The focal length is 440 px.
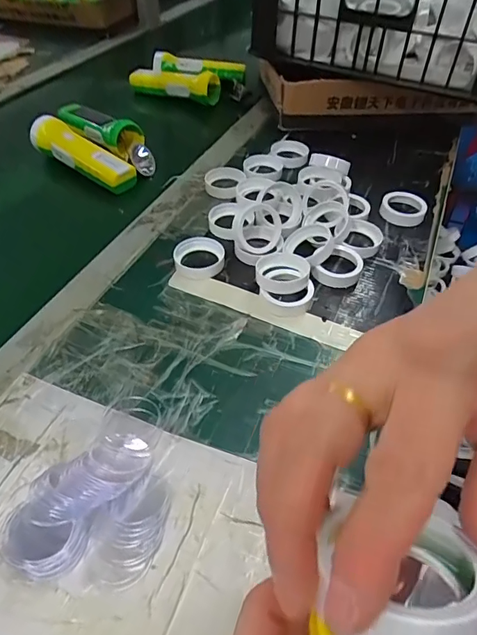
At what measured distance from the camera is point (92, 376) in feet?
1.246

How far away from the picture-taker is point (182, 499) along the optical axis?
0.311 m

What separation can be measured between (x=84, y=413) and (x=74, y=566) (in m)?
0.113

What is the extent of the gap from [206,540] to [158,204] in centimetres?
39.7

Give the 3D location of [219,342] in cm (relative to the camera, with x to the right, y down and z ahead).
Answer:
(-1.8, 2.4, 40.9)

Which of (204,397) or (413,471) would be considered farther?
(204,397)

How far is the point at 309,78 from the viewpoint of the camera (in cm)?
65.7

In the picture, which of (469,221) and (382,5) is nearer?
(382,5)

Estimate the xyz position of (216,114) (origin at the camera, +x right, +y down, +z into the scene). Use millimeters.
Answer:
(-38, -354, 765)

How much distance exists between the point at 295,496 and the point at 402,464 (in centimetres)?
3.2

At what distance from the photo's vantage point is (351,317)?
430 millimetres

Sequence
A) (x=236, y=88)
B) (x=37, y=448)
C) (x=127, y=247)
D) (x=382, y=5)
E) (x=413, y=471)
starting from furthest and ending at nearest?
(x=236, y=88)
(x=382, y=5)
(x=127, y=247)
(x=37, y=448)
(x=413, y=471)

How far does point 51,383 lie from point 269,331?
198 mm

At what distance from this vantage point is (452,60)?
556 mm

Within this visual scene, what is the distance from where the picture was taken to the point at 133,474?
12.54 inches

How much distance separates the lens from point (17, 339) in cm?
40.4

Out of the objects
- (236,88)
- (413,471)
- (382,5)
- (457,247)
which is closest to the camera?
(413,471)

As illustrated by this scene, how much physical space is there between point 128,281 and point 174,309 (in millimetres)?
63

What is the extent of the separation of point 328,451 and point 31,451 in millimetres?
278

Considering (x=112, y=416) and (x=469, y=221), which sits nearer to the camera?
(x=112, y=416)

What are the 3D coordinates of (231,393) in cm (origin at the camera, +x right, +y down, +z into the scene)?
(-0.6, 6.4, 37.1)

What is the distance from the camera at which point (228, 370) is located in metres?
0.388

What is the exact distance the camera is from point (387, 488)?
0.118 metres
